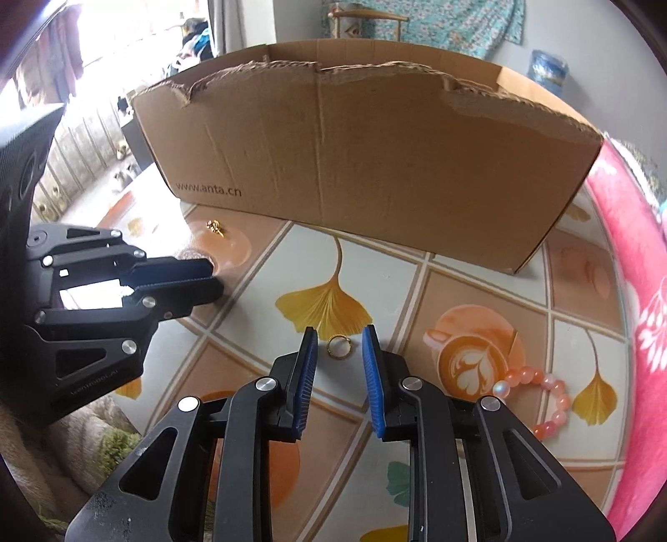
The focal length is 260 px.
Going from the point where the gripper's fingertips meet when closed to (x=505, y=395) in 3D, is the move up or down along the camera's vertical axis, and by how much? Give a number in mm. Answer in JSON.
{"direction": "down", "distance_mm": 26}

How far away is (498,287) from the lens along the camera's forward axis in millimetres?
146

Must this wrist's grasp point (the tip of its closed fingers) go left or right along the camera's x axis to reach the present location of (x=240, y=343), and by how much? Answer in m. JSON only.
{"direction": "left", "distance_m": 0.056}

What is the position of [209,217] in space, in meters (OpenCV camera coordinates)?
(-0.108, -0.046, 0.187)

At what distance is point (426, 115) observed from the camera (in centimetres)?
9.0

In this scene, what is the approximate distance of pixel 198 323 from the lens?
135mm

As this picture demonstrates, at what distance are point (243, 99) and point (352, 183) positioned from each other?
77mm

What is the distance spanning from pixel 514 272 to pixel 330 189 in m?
0.133

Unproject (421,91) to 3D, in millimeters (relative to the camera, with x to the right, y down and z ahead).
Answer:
(33, -74, 81)

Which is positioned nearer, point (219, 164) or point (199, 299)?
point (199, 299)

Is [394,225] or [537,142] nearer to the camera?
[537,142]

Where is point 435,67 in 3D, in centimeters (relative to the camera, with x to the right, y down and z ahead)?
(10.4, -22.9, 20.1)

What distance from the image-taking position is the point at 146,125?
129 millimetres

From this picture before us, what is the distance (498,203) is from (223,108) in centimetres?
15.8

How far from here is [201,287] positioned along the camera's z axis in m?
0.126

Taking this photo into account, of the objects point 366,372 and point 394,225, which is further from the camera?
point 394,225

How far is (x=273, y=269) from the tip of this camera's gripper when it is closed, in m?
0.064

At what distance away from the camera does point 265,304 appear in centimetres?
14.2

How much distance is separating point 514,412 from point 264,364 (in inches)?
5.43

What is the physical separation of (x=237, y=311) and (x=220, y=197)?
0.098 meters

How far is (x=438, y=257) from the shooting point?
0.159 m

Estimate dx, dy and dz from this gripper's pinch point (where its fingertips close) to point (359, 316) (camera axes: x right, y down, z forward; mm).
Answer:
(9, -13, 8)

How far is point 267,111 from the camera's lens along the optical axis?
109 mm

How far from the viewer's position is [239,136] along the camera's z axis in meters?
0.126

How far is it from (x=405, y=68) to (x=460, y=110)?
28mm

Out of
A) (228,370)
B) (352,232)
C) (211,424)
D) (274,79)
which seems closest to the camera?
(211,424)

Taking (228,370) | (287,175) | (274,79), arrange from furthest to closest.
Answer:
1. (287,175)
2. (228,370)
3. (274,79)
